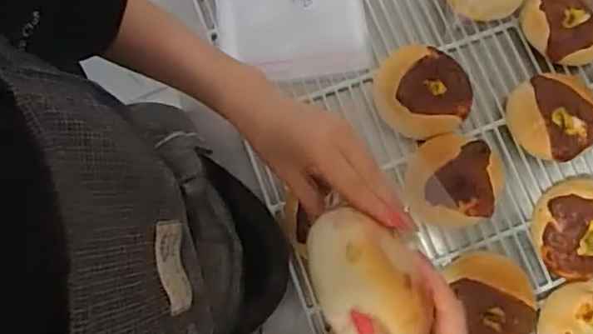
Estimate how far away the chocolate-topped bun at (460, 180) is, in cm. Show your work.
Endpoints: (404, 180), (504, 180)
Actual size: about 11.5 cm
Apparent size = 504 - 404 = 100 px
Focal length: about 590 px
Distance = focal length * actual size / apparent size = 590 * 11.5 / 100 = 67.8 cm
